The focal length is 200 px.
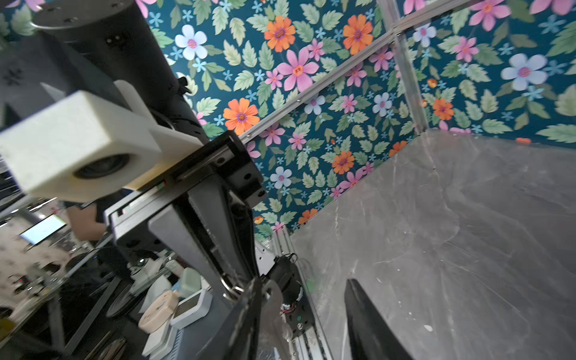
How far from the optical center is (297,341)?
47.7cm

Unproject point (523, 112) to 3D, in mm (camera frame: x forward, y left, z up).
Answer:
(550, -604, 157)

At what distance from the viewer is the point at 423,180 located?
2.136ft

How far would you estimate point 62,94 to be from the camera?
0.064 m

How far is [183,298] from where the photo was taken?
0.774m

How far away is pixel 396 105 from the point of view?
0.857 metres

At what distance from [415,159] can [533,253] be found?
419 mm

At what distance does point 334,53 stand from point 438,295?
0.730m

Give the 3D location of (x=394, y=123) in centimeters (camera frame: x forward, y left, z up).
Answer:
(87.9, -39.9, 20.7)

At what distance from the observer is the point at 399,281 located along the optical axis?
464 mm

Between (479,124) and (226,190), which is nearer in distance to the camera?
(226,190)

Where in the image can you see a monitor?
(43, 229)

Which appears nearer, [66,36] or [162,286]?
[66,36]

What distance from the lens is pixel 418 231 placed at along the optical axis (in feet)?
1.737

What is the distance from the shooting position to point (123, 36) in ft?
0.416

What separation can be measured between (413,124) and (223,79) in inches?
31.48

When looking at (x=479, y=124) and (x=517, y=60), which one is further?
(x=479, y=124)

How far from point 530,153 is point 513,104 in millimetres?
135
